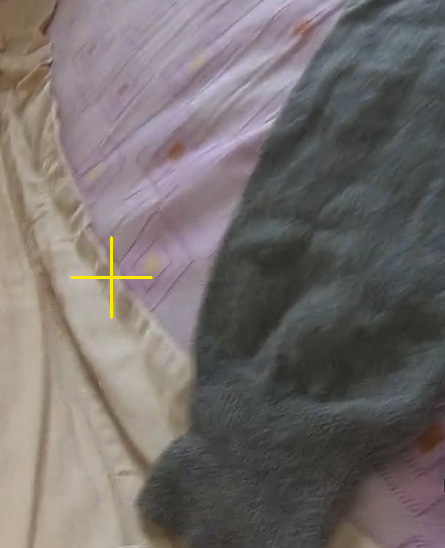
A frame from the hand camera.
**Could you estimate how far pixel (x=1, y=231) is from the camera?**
29.1 cm

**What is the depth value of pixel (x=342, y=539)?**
15.2 cm

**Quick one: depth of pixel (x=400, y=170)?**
17.6 cm

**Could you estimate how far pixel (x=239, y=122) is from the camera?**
24.1 cm

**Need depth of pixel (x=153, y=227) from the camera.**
25.3 cm

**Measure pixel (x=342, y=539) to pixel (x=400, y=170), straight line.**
12.5 cm

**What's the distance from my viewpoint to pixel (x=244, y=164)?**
22.9 cm

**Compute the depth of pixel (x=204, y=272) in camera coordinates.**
22.4 cm

